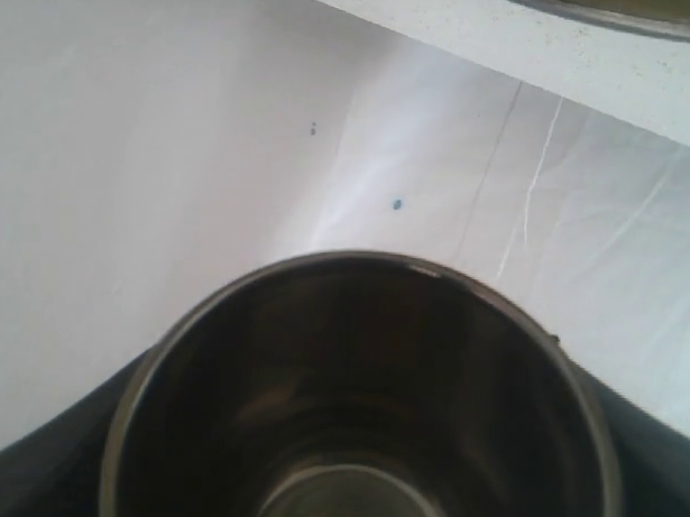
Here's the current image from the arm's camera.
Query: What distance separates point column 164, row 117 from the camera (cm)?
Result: The depth is 50.2 centimeters.
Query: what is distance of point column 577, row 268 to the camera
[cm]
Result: Point column 577, row 268 sits about 62.3 centimeters away.
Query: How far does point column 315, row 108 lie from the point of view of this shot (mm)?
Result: I'd estimate 527 millimeters.
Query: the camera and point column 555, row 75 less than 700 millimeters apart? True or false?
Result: True.
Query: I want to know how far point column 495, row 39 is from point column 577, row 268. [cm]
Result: They're about 31.5 centimeters apart.
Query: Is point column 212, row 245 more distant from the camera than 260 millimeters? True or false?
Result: True.
